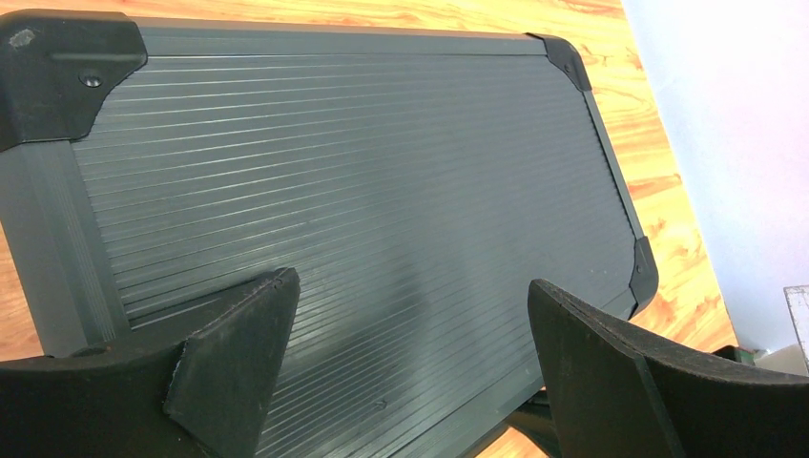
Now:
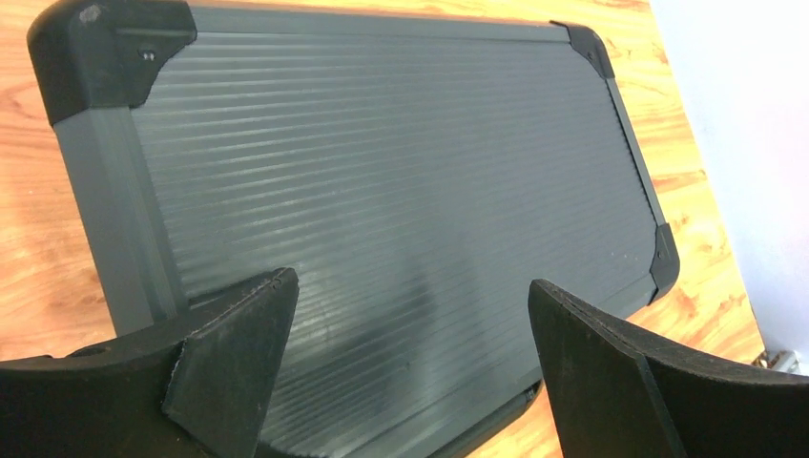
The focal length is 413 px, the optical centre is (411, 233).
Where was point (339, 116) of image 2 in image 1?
[306, 141]
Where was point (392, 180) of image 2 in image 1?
[364, 207]
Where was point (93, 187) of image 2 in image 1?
[28, 231]
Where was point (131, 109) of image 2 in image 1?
[71, 143]
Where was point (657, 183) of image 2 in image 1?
[634, 189]
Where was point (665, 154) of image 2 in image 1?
[640, 159]
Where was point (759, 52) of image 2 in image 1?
[729, 58]
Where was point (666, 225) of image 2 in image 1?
[644, 238]
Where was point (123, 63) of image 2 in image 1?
[62, 92]
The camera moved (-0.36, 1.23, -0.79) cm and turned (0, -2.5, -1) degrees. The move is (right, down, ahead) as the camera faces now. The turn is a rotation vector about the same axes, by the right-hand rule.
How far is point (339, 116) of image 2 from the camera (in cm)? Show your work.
Match in image 1: (306, 141)
Lens distortion: small
Corrected for the turn = (306, 141) rotated by (0, 2.5, 1) degrees = (327, 140)
Shift in y = 140 - 116 = 24 px
Pixels from centre = 140 - 233 = -93 px
Depth = (focal length × move down - pixels from centre × move ahead) / shift = (413 × 1.23 - (-93) × (-0.79)) / 24 = (507.99 - 73.47) / 24 = 434.52 / 24 = 18.1 cm
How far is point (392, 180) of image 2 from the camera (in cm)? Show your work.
Match in image 1: (364, 207)
Lens distortion: small
Corrected for the turn = (364, 207) rotated by (0, 2.5, 1) degrees = (383, 206)
Shift in y = 206 - 180 = 26 px
Pixels from centre = 206 - 233 = -27 px
Depth = (focal length × move down - pixels from centre × move ahead) / shift = (413 × 1.23 - (-27) × (-0.79)) / 26 = (507.99 - 21.33) / 26 = 486.66 / 26 = 18.7 cm
